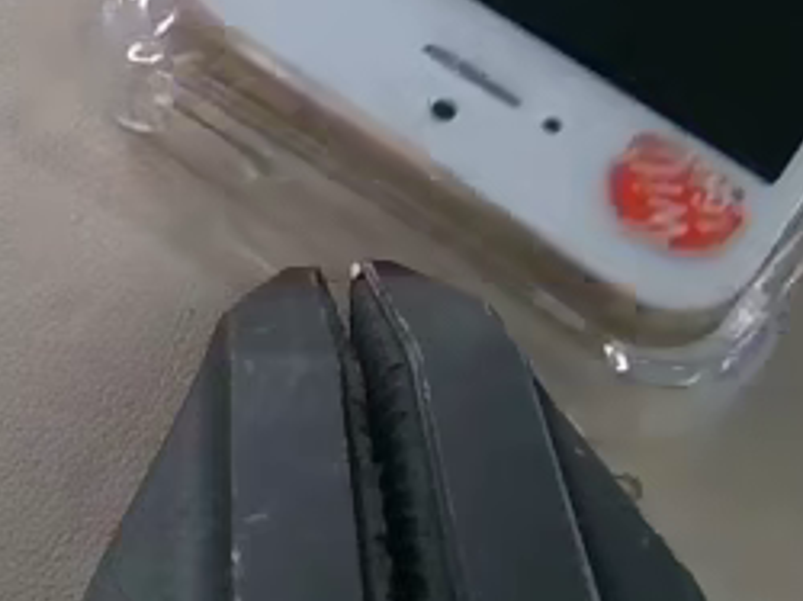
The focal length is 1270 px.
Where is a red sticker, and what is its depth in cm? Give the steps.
Position in the image: (669, 197)
Endpoints: (617, 157), (728, 240)
Size in the image = sqrt((728 - 617)**2 + (240 - 157)**2) = 139 px
Real size ~ 1.1 cm
Depth = focal length * real size / size in the image = 1270 * 1.1 / 139 = 10.1 cm
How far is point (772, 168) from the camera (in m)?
0.104
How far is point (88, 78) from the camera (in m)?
0.116
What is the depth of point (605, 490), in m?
0.068
